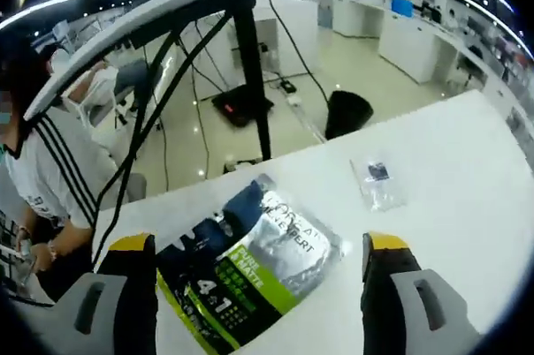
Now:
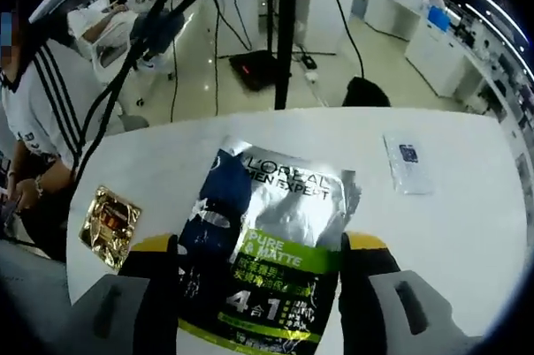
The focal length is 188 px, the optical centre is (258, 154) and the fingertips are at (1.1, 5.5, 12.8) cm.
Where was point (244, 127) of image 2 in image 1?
[227, 190]
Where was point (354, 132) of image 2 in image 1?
[322, 169]
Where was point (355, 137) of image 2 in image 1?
[324, 173]
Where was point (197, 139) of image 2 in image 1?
[191, 204]
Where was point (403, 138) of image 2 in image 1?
[371, 158]
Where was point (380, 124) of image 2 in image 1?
[347, 153]
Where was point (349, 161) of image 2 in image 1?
[320, 197]
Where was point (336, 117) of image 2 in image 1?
[306, 161]
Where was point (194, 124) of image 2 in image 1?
[186, 190]
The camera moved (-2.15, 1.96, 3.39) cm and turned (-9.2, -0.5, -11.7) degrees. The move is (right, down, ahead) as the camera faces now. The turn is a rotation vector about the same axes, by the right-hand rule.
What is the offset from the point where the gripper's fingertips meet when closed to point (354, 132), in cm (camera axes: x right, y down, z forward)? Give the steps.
Same point in image 1: (322, 169)
Lens distortion: too large to triangulate
Estimated depth ≈ 16.0 cm
Right of the camera ≈ 9.1 cm
Down from the camera ≈ -2.2 cm
From the fingertips = (right, down, depth) - fingertips = (9.1, -2.2, 16.0) - (1.1, 5.5, 12.8) = (8.0, -7.7, 3.2) cm
Would the fingertips close on that exact spot? no
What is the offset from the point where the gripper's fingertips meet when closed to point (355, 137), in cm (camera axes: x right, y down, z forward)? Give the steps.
Same point in image 1: (324, 173)
Lens distortion: too large to triangulate
Estimated depth ≈ 15.7 cm
Right of the camera ≈ 9.1 cm
Down from the camera ≈ -1.6 cm
From the fingertips = (right, down, depth) - fingertips = (9.1, -1.6, 15.7) - (1.1, 5.5, 12.8) = (8.0, -7.1, 2.9) cm
Would the fingertips close on that exact spot? no
